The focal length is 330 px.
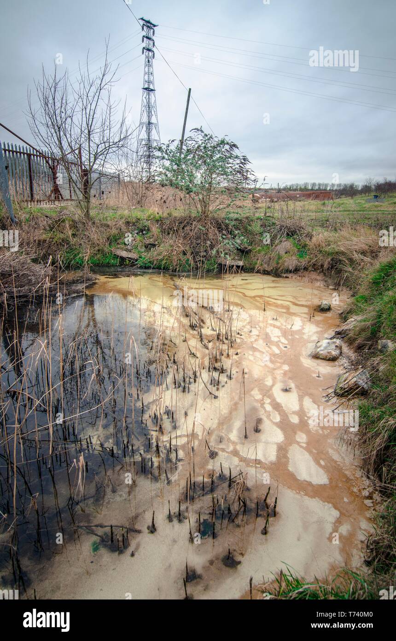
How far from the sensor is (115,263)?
9.51 metres

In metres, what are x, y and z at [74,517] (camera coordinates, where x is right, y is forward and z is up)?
(-0.84, 2.27, -1.35)

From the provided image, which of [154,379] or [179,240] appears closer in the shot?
[154,379]

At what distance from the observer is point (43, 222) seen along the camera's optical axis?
9047 millimetres

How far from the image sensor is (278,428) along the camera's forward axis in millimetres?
3189

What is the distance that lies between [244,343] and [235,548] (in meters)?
3.13

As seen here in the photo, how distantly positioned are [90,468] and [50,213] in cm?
870

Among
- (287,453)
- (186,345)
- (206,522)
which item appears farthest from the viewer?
(186,345)

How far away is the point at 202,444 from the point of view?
2.97m

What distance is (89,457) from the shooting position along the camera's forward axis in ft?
9.11

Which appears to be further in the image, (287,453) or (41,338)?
(41,338)

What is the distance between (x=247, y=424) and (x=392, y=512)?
1409mm

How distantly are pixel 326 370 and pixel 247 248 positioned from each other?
6061 millimetres

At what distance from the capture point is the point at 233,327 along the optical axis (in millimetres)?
5492

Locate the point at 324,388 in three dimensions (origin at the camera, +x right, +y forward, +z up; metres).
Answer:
(1.47, 3.84, -0.78)

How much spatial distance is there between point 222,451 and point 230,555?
3.00ft

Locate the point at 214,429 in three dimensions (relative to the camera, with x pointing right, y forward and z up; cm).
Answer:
(16, 317, -104)

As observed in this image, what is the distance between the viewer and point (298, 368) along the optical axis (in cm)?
429

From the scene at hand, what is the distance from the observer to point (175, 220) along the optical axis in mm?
9945

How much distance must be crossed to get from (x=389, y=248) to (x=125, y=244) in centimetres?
683

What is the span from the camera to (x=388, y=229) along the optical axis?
8.14m

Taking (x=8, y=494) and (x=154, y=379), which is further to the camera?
(x=154, y=379)

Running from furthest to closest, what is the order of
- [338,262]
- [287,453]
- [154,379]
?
1. [338,262]
2. [154,379]
3. [287,453]
